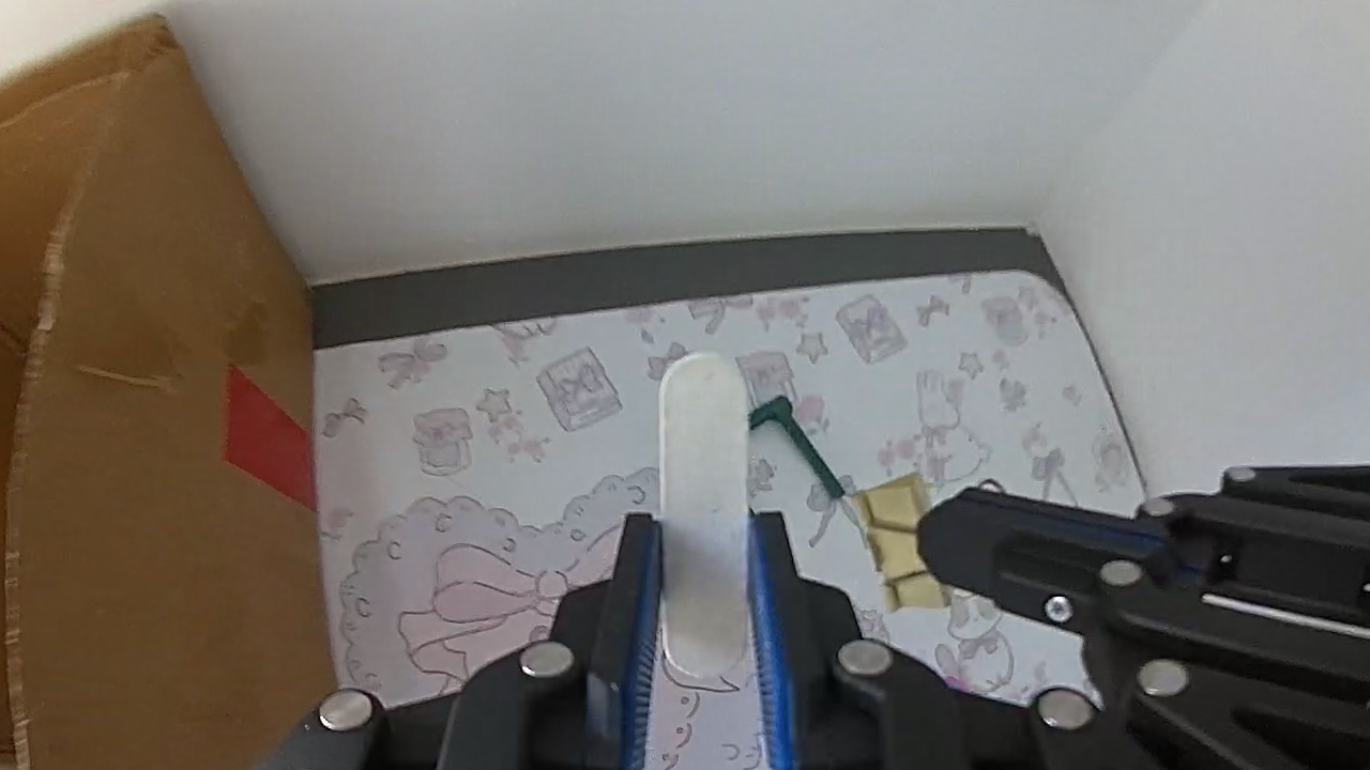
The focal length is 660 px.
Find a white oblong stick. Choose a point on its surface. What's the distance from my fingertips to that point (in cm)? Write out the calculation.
Where the fingertips would meet: at (699, 538), depth ~ 13.1 cm
White oblong stick: at (702, 396), depth ~ 11.4 cm
Ahead = object depth - fingertip depth = 11.4 - 13.1 = -1.7 cm
Right of the fingertips ~ 0.1 cm
Down from the fingertips ~ -3.0 cm
Total distance = sqrt(ahead**2 + right**2 + down**2) = sqrt((-1.7)**2 + 0.1**2 + (-3.0)**2) = 3.4 cm
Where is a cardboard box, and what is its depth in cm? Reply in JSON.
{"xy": [138, 343], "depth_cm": 15.2}
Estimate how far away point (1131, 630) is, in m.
0.08
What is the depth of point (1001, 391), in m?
0.40
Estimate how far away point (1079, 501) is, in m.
0.37
